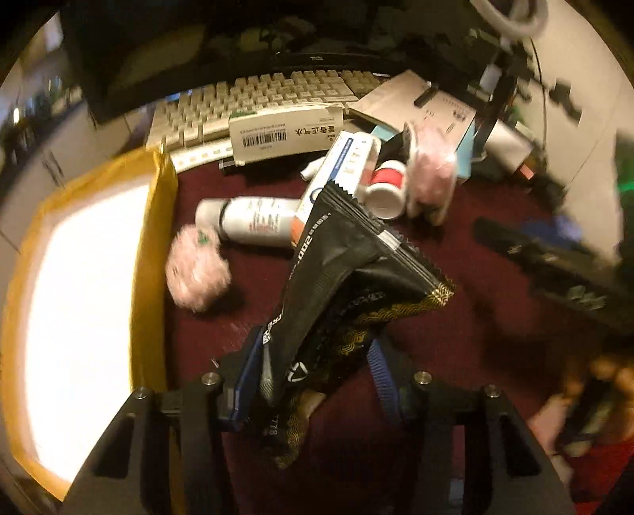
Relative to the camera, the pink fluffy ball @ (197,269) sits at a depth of 136mm.
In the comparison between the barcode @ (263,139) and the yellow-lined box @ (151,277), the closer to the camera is the yellow-lined box.
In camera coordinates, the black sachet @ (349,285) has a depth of 86mm.
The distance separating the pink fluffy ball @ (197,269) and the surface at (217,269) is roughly 13mm.
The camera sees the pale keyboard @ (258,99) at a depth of 254mm.
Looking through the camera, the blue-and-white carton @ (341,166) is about 177mm away.
